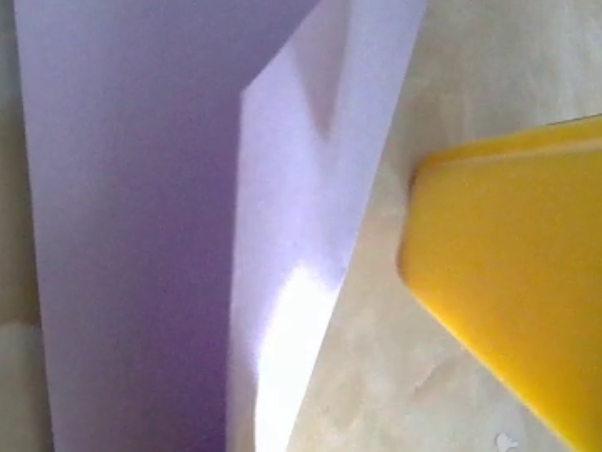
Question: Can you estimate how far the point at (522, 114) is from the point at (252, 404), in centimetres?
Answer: roughly 13 centimetres

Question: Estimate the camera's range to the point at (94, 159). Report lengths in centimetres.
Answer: The camera is 8 centimetres from the point at (94, 159).

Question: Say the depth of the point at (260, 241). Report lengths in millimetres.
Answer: 102 millimetres or so.

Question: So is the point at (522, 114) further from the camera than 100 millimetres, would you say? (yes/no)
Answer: Yes

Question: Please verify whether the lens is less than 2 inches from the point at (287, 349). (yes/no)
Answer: No

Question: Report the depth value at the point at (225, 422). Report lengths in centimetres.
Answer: Around 9 centimetres.

